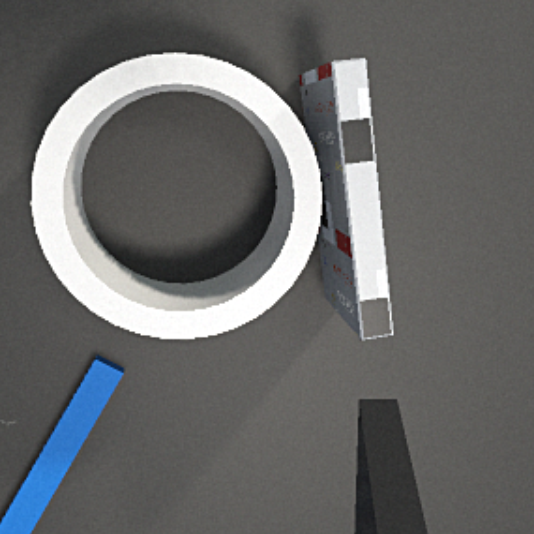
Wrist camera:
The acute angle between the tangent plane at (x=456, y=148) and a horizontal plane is 0°.
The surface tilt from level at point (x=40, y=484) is 1°.
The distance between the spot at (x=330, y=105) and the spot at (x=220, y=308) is 3 in.
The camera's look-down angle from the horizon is 78°.
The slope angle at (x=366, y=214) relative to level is 0°.
